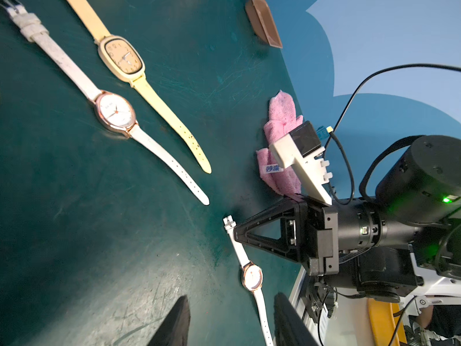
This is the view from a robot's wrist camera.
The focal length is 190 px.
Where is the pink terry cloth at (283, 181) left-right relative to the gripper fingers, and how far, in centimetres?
right: 8.4
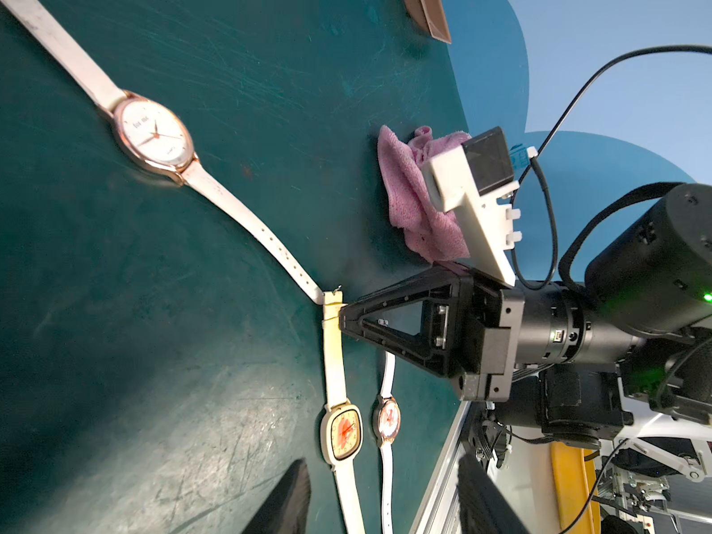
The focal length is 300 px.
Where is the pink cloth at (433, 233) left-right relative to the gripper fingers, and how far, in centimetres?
right: 4.7
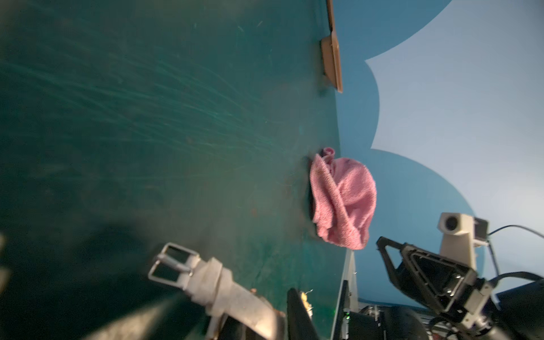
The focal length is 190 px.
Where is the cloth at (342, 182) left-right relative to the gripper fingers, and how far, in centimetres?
right: 11.1
